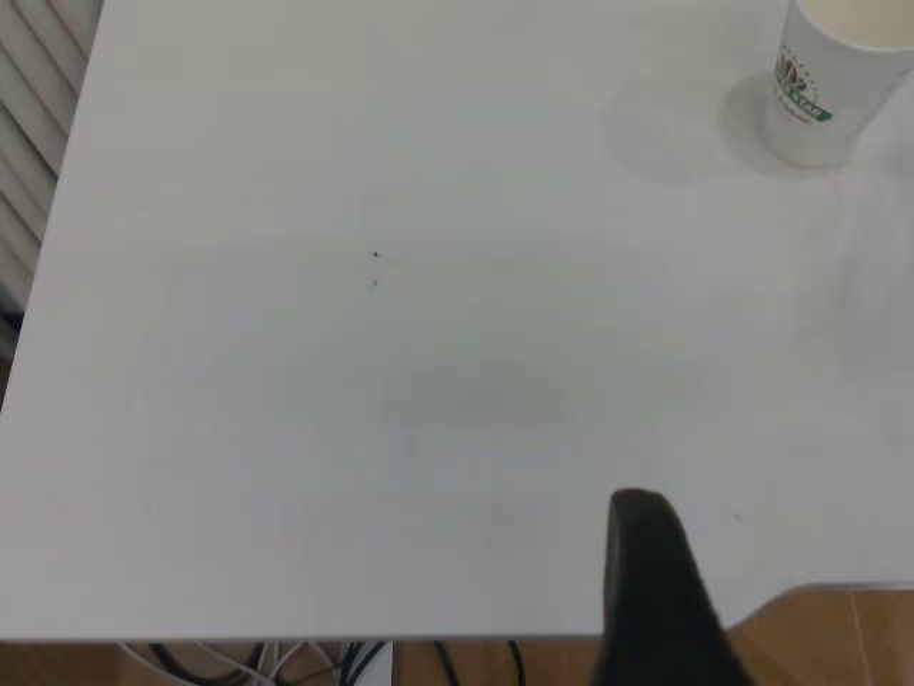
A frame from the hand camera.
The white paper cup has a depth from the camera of 49.8 centimetres.
